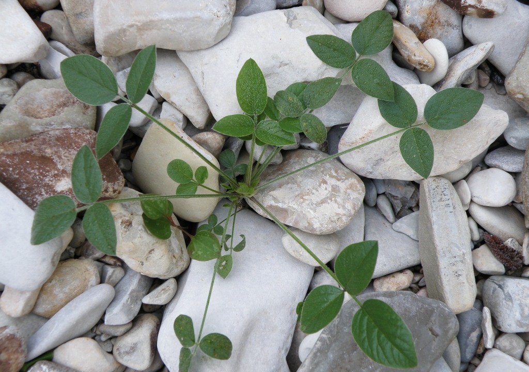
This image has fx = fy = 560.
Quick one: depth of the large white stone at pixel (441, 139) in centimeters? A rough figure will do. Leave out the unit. 47
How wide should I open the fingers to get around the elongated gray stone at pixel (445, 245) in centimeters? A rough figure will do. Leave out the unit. 4
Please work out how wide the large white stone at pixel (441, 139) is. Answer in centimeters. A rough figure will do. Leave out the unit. 8
